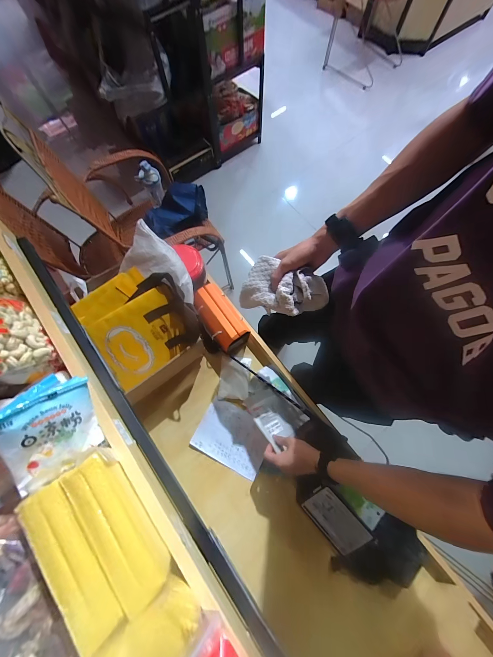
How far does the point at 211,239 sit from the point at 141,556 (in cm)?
105.6

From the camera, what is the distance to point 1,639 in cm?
21.6

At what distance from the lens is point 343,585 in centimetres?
62.7

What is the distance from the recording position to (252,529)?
0.675 m

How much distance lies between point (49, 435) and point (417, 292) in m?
0.457

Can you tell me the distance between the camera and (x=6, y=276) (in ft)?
1.226

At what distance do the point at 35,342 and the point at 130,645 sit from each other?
33.6 cm

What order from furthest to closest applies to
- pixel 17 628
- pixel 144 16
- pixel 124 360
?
1. pixel 144 16
2. pixel 124 360
3. pixel 17 628

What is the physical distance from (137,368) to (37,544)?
15.75 inches

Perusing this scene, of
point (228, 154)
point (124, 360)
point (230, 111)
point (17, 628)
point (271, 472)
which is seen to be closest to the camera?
point (17, 628)

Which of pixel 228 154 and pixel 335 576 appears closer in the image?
pixel 335 576

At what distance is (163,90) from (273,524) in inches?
78.76

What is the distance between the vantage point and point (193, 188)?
1.106 meters

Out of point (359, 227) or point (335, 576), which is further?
point (335, 576)

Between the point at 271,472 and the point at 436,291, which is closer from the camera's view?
the point at 436,291

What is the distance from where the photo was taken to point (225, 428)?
729 mm

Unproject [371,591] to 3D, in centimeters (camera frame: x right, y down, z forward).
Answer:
(32.0, 67.4, 62.2)

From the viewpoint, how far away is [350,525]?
626 mm

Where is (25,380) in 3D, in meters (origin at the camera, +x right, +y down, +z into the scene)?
(-0.296, 0.069, 0.325)

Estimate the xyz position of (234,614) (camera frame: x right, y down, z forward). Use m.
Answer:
(-0.014, 0.327, 0.278)

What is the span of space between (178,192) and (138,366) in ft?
2.809

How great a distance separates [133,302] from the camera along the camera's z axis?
1.872 ft

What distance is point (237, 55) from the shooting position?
147.0 cm
